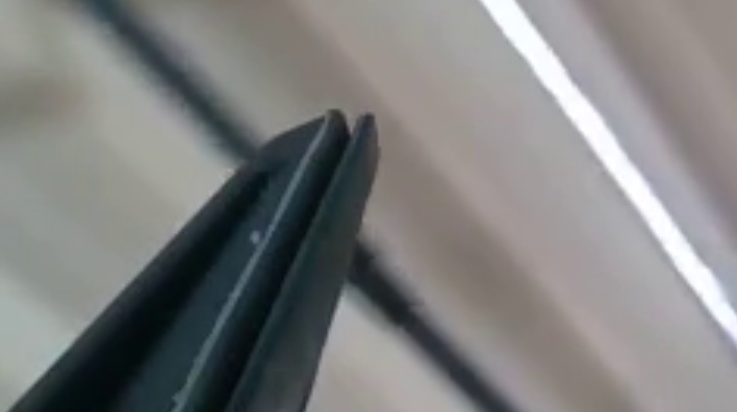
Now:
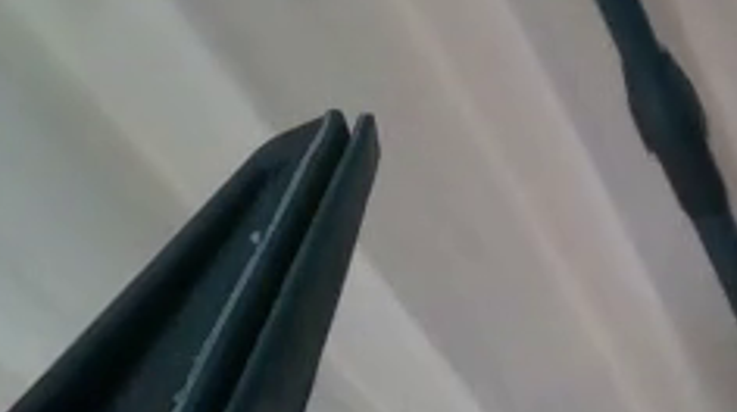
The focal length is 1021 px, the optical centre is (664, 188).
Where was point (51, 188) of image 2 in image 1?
out of view
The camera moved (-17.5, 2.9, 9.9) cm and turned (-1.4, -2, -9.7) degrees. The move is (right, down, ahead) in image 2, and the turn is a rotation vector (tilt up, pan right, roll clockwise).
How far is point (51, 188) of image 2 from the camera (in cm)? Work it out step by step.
Match in image 1: out of view, so can't triangulate
Depth ≈ 64.8 cm
